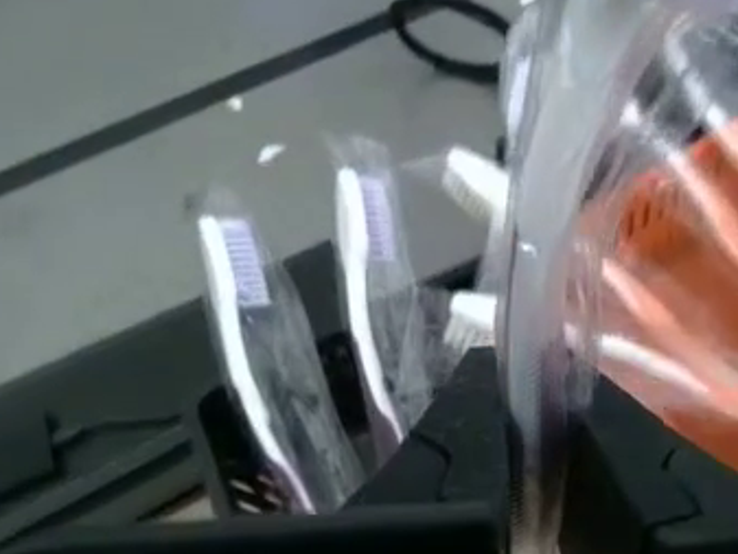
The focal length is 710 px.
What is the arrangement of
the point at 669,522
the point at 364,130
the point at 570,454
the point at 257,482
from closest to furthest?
the point at 669,522 → the point at 570,454 → the point at 257,482 → the point at 364,130

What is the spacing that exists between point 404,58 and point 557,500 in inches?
62.38

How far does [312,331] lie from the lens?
0.744 feet

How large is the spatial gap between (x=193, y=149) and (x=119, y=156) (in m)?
0.159

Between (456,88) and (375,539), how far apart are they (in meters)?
1.538

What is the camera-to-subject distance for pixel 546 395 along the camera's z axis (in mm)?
88

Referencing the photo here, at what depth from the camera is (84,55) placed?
175.1 centimetres

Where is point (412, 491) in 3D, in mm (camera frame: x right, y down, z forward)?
(4, 19, 65)

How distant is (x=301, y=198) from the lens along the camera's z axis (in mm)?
1407

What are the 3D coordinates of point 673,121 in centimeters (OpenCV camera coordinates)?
(10.6, -5.4, 23.4)

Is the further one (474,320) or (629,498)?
(474,320)

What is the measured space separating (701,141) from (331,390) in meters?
0.152

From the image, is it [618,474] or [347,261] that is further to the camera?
[347,261]

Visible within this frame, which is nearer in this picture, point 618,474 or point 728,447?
point 618,474

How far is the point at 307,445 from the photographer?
8.23 inches

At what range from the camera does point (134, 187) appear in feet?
4.892

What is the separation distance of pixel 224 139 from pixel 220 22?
1.284ft

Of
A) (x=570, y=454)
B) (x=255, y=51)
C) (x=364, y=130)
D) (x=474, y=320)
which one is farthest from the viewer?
(x=255, y=51)

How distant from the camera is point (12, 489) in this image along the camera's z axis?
0.615m

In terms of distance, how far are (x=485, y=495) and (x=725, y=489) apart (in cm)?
2.2

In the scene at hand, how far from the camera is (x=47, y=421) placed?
2.119 ft

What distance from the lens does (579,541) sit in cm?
7.9

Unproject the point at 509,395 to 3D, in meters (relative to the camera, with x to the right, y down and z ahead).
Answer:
(0.018, 0.015, 0.088)
